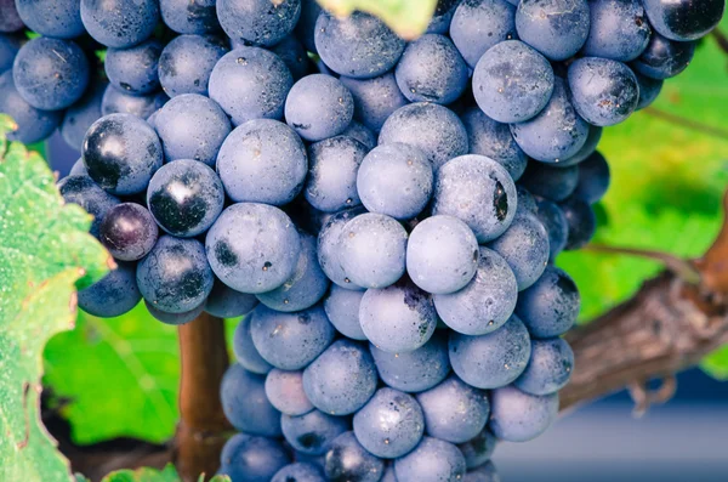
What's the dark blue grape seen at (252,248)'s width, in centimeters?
1.6 centimeters.
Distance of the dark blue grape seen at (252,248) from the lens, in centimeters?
22.8 centimeters.
